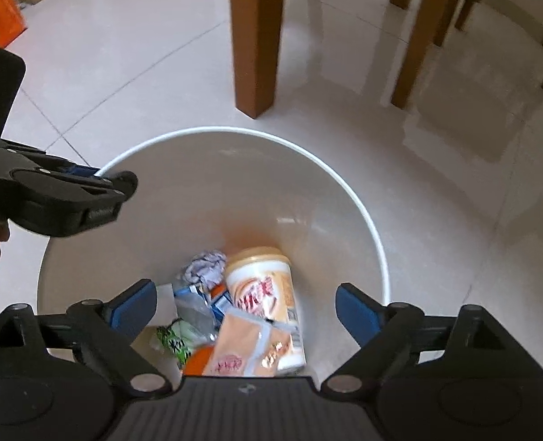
What's the depth of point <129, 180> in this frame? Answer: 24.1 cm
which is nearer, point <34, 276> or point <493, 130> Answer: Point <34, 276>
Is point <506, 392> further back in the scene than point <303, 171>? Return a boolean. Answer: False
